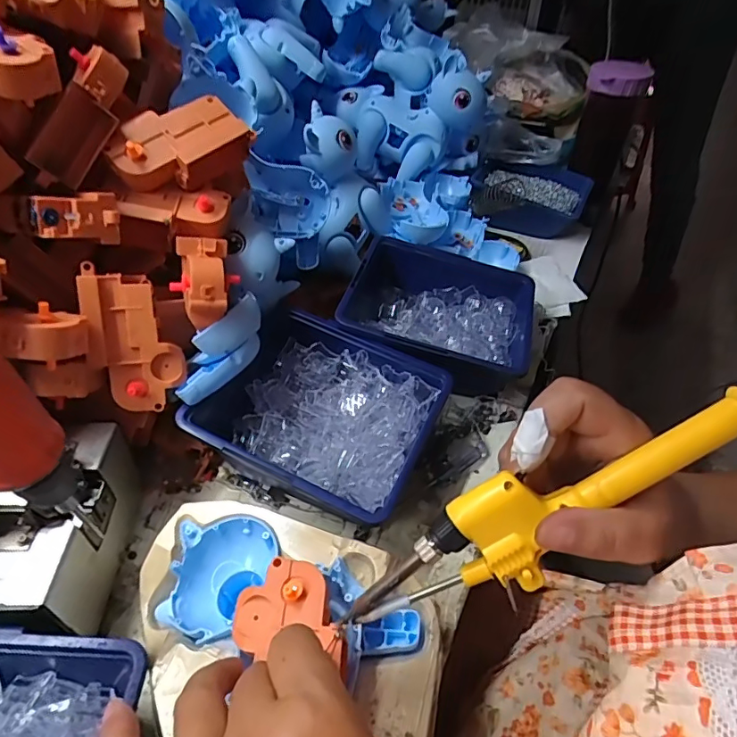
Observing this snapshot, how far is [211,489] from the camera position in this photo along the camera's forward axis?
0.397 m

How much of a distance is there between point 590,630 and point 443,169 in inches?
21.06

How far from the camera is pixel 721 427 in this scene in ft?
0.705

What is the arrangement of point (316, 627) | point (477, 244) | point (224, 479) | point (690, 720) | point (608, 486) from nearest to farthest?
point (690, 720) < point (608, 486) < point (316, 627) < point (224, 479) < point (477, 244)

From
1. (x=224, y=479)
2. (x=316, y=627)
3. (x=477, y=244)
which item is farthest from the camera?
(x=477, y=244)

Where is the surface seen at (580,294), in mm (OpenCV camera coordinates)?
(231, -80, 541)

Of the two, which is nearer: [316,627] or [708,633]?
[708,633]

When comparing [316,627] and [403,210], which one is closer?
[316,627]

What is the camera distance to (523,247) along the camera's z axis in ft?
2.040

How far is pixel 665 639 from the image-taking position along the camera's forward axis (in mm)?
197

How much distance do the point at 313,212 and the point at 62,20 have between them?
221 millimetres

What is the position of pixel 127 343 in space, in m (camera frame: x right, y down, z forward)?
(-0.162, -0.017, 0.333)

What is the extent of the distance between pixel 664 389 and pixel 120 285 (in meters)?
1.710

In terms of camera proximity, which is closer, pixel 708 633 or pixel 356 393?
pixel 708 633

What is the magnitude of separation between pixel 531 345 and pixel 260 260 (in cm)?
26.2

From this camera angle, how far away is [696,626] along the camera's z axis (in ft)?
0.631

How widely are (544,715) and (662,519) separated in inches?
5.90

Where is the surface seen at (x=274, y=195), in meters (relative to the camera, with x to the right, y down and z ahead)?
(-0.086, -0.158, 0.454)

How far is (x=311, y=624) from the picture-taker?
0.255 m

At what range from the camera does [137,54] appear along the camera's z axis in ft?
1.197

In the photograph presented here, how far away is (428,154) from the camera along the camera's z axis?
0.605 m

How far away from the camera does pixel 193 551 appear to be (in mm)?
315

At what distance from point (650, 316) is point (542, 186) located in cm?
111.1
